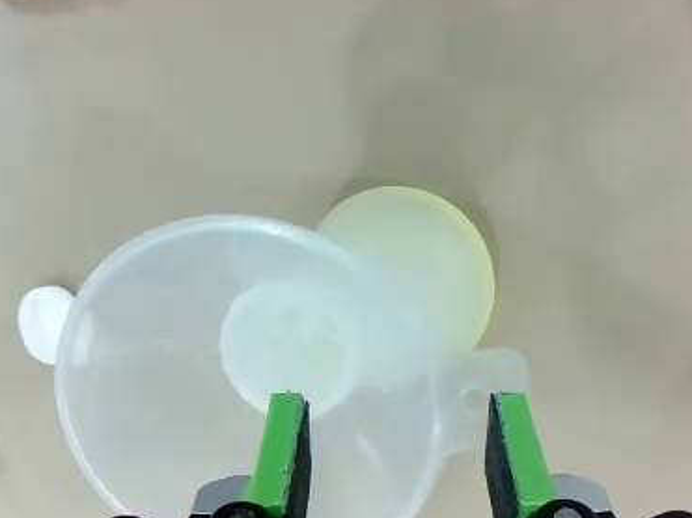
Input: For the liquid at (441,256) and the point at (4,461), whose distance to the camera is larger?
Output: That would be the point at (4,461).
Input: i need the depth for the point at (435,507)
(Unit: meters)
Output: 0.377 meters or so.
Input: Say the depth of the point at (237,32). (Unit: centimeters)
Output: Looks like 37.9 centimeters.
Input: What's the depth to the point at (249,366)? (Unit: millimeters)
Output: Close to 197 millimeters.
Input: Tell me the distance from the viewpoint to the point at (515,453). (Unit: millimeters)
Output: Roughly 118 millimeters from the viewpoint.
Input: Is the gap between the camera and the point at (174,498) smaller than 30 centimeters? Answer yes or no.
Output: Yes.
